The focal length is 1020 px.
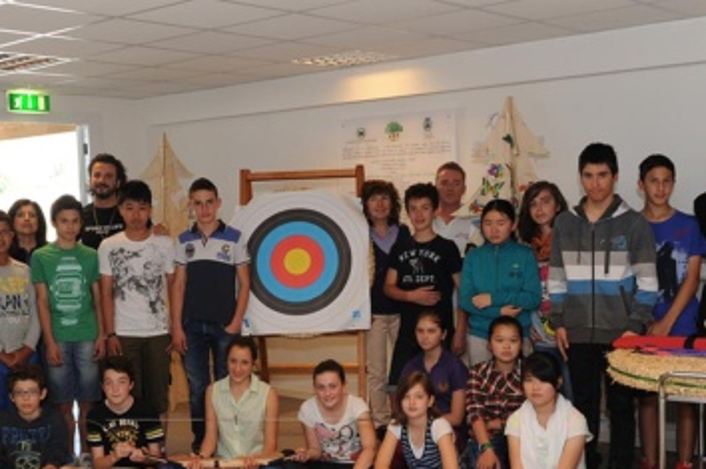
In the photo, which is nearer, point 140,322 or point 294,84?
point 140,322

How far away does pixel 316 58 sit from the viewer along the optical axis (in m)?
7.06

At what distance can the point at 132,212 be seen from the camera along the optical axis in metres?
5.64

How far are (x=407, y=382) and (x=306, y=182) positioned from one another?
3.45 m

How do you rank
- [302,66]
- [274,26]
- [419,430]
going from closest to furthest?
[419,430], [274,26], [302,66]

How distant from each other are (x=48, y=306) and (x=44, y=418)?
75 cm

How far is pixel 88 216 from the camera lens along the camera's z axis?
6339 mm

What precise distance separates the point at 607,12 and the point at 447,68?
148 centimetres

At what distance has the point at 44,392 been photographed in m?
5.11

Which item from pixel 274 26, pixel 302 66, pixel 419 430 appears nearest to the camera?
pixel 419 430

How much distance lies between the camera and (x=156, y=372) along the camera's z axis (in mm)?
5641

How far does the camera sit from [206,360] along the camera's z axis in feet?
19.2

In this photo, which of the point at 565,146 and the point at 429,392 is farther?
the point at 565,146

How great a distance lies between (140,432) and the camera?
16.9 ft

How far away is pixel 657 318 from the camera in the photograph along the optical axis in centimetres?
539

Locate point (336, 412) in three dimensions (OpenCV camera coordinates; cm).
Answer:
(-9, 90, 509)

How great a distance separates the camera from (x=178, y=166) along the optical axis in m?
8.69

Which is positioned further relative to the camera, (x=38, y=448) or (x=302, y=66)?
(x=302, y=66)

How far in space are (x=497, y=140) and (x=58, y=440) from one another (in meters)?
3.43

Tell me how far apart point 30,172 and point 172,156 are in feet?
4.86

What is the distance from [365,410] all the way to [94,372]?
1.60 m

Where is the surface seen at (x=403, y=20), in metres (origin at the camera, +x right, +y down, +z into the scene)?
(0.28, -1.19, 5.79)

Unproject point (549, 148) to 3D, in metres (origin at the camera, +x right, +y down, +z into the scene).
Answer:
(1.25, -0.54, 6.62)
